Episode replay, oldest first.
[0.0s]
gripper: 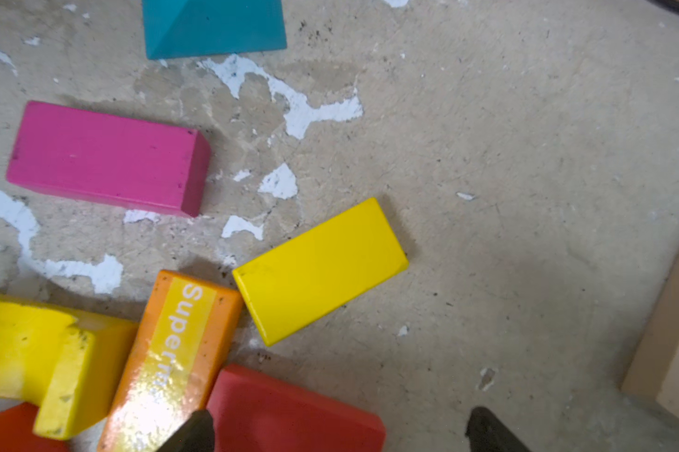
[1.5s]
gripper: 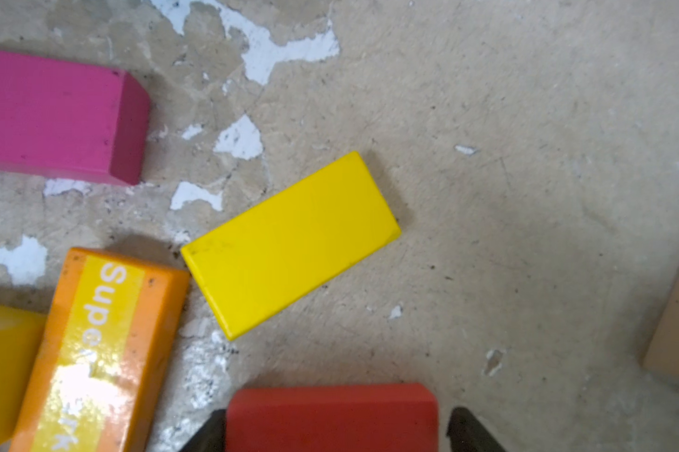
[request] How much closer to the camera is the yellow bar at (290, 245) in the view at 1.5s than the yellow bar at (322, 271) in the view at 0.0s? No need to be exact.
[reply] 2 centimetres
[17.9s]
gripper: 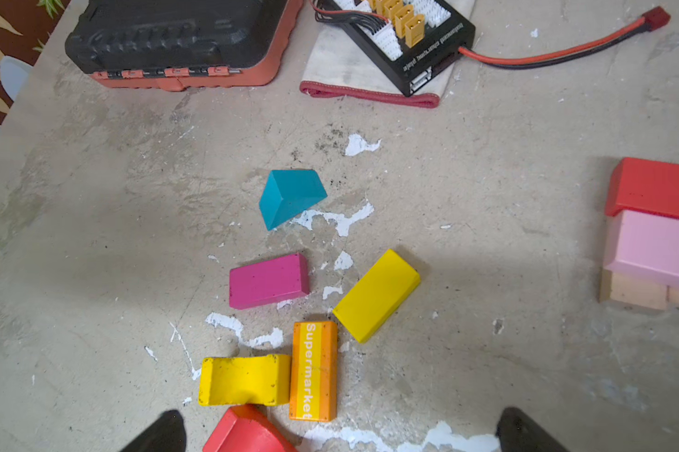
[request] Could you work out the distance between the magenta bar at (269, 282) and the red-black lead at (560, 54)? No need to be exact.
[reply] 27 centimetres
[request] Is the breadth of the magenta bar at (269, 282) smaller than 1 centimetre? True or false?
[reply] false
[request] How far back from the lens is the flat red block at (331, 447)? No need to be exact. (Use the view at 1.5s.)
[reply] 9 centimetres
